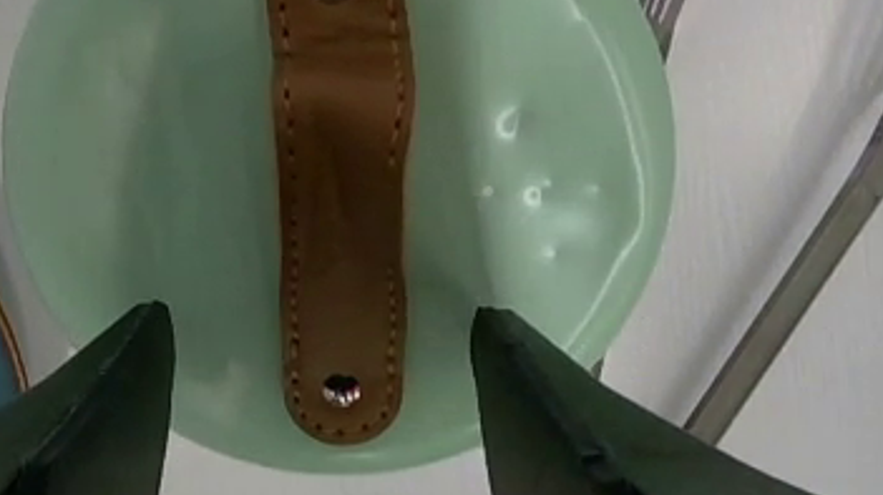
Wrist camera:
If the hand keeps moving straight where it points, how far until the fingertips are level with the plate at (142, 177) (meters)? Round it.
Roughly 0.02 m.
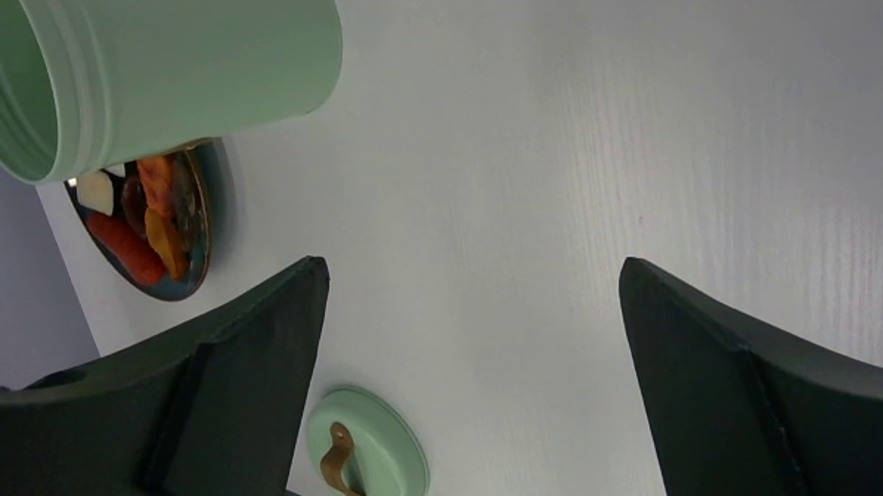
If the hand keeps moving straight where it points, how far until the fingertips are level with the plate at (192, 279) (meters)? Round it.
Roughly 0.17 m.
